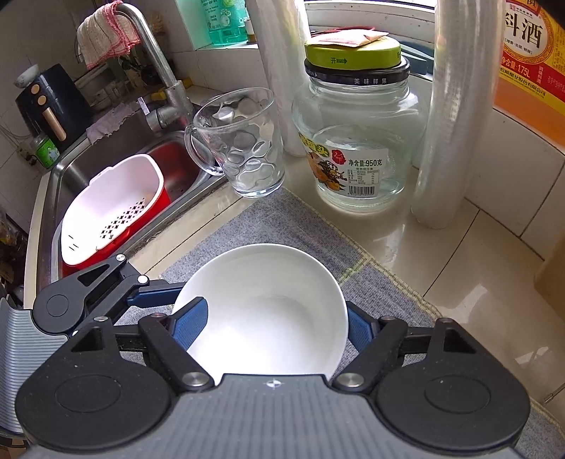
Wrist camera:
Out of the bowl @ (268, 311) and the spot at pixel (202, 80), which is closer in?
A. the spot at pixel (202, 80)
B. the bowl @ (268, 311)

B

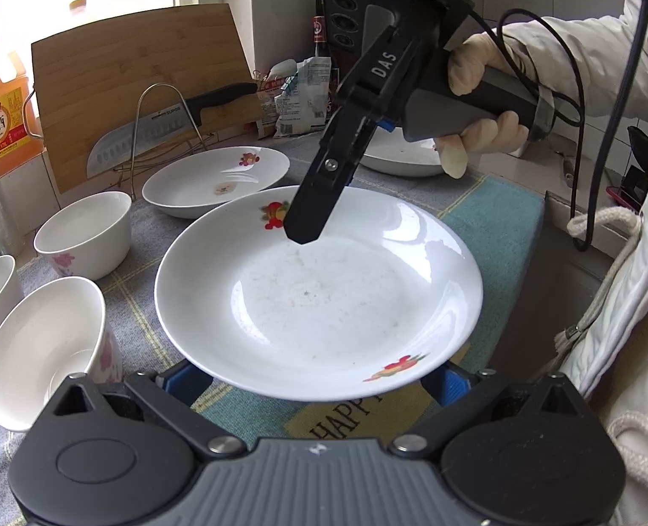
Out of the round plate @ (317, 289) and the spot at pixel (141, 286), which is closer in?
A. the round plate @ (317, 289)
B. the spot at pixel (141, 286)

A

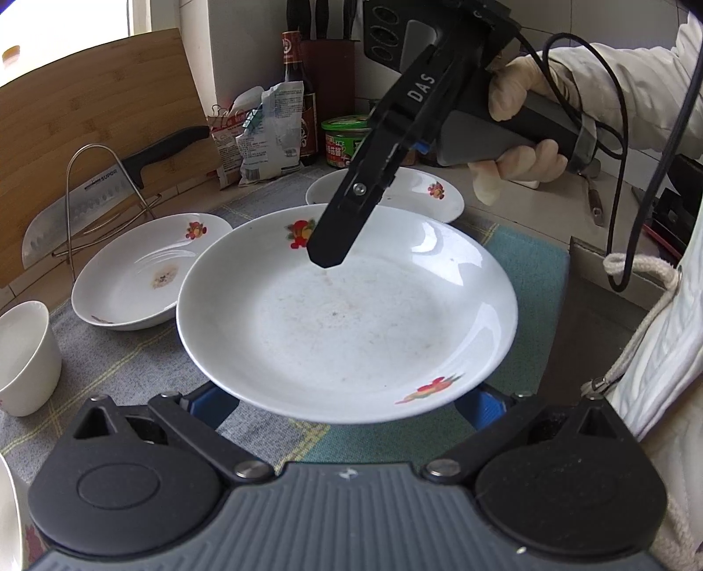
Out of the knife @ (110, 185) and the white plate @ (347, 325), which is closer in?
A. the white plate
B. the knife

A

